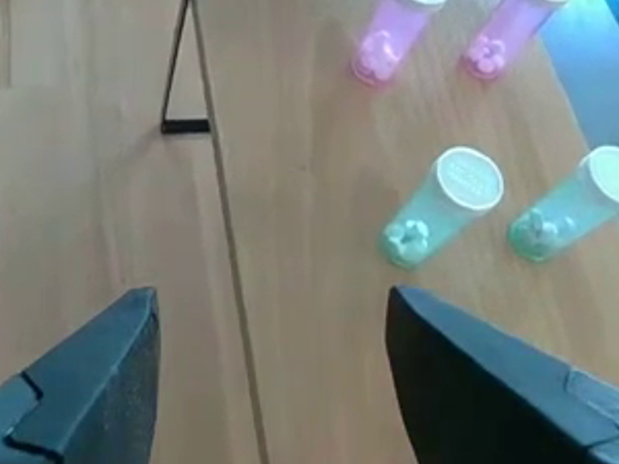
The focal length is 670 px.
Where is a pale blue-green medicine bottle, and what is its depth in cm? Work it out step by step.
Pixel: (605, 188)
Edges: (564, 181), (592, 229)
Size in pixels = sqrt((592 - 564)^2 + (229 - 181)^2) = 56 px
True size ≈ 2.3 cm
Distance = focal length * true size / size in pixels = 670 * 2.3 / 56 = 27.5 cm
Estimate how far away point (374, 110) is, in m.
0.33
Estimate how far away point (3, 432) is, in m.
0.06
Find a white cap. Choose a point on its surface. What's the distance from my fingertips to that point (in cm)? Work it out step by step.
Where the fingertips would meet: pixel (287, 312), depth ≈ 10.9 cm
White cap: pixel (467, 174), depth ≈ 24.6 cm
Ahead = object depth - fingertip depth = 24.6 - 10.9 = 13.7 cm
Right of the fingertips ≈ 8.0 cm
Down from the fingertips ≈ -2.7 cm
Total distance = sqrt(ahead^2 + right^2 + down^2) = sqrt(13.7^2 + 8.0^2 + (-2.7)^2) = 16.1 cm
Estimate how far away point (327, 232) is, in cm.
29.5
